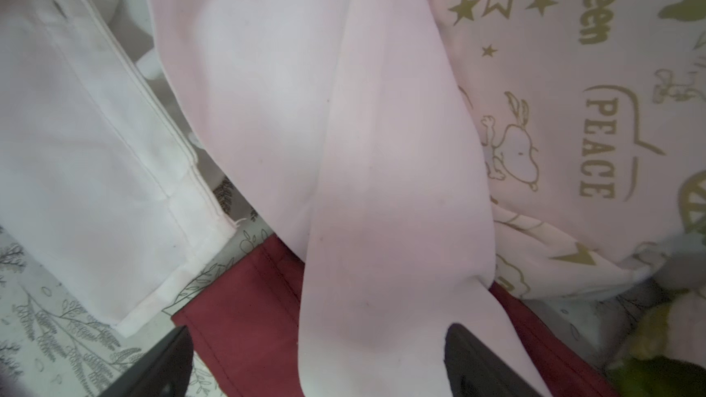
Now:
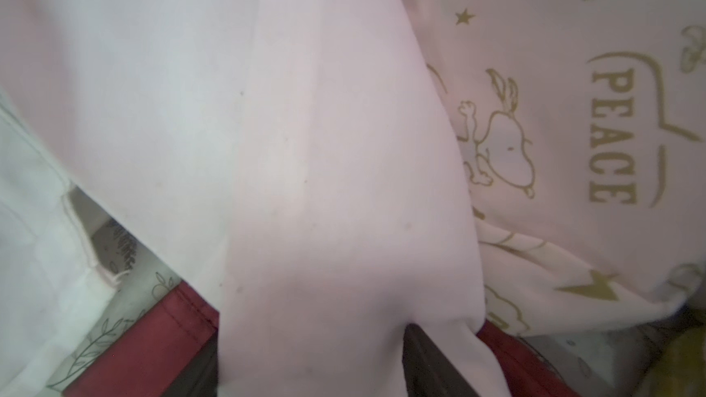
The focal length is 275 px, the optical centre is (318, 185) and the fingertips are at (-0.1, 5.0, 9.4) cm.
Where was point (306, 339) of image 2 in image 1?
[364, 278]
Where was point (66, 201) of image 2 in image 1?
[195, 169]
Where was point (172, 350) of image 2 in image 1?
[254, 290]
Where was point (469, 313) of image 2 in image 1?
[483, 273]
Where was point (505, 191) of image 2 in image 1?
[514, 185]
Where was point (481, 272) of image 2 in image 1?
[494, 242]
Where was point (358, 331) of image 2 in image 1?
[401, 276]
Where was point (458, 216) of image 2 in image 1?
[478, 199]
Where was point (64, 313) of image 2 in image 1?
[194, 248]
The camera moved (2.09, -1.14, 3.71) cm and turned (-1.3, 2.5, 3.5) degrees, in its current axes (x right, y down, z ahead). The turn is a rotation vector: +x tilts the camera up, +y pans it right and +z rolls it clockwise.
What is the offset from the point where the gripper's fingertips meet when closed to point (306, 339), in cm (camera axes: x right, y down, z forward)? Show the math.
Match in image 1: (364, 278)
Lens distortion: small
With the camera's turn undone = (364, 278) rotated by (1.3, -2.5, -3.5) degrees = (357, 268)
Disparity in y = 268 - 339 = -71 px
Pixels from centre = 268 - 185 = 83 px
Depth = (focal length * move down - pixels from centre * move ahead) / disparity = (275 * (-1.14) - 83 * 3.71) / (-71) = (-313.5 - 307.93) / (-71) = -621.43 / (-71) = 8.8 cm
Right of the camera: about -0.4 cm
Down from the camera: about 4.6 cm
From the fingertips = (right, down, depth) - fingertips = (-0.4, 4.6, 8.8) - (-0.1, 5.0, 9.4) = (-0.3, -0.4, -0.6) cm
Between the fingers? yes
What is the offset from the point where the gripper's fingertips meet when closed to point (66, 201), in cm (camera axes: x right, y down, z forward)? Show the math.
Match in image 1: (195, 169)
Lens distortion: small
With the camera's turn undone = (195, 169) rotated by (1.3, -2.5, -3.5) degrees = (179, 170)
Disparity in x = 179 - 66 = 113 px
Pixels from centre = 179 - 318 = -139 px
Depth = (focal length * move right - pixels from centre * move ahead) / disparity = (275 * 2.09 - (-139) * 3.71) / 113 = (574.75 - (-515.69)) / 113 = 1090.44 / 113 = 9.6 cm
Right of the camera = (x - centre x) * depth / focal length = (66 - 318) * 9.6 / 275 = -8.8 cm
Down from the camera = (y - centre y) * depth / focal length = (201 - 185) * 9.6 / 275 = 0.6 cm
From the fingertips = (right, down, depth) - fingertips = (-8.8, 0.6, 9.6) - (-0.1, 5.0, 9.4) = (-8.7, -4.4, 0.2) cm
Between the fingers? no
